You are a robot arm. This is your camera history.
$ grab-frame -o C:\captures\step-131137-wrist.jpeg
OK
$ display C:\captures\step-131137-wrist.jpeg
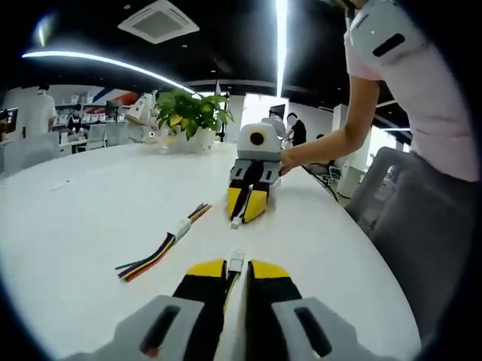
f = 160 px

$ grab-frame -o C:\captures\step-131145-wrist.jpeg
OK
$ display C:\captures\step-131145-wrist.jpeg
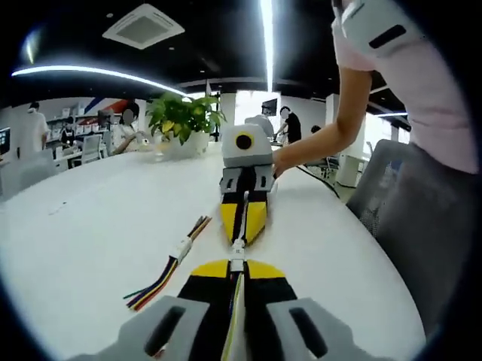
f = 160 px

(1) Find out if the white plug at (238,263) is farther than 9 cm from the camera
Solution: yep
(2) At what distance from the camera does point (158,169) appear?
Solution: 50.2 cm
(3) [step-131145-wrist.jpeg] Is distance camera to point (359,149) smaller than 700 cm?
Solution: yep
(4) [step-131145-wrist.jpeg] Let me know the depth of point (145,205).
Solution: 24.4 cm
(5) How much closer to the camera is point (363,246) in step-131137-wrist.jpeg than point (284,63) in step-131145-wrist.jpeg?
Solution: 282.5 cm
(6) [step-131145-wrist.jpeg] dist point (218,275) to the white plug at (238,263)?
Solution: 3.7 cm
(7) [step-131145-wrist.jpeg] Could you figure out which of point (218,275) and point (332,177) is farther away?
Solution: point (332,177)
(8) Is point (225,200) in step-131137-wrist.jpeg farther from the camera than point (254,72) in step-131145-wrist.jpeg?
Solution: nope
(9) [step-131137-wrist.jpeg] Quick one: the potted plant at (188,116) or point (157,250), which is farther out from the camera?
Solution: the potted plant at (188,116)
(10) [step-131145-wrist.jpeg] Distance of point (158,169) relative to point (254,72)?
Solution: 462.3 cm
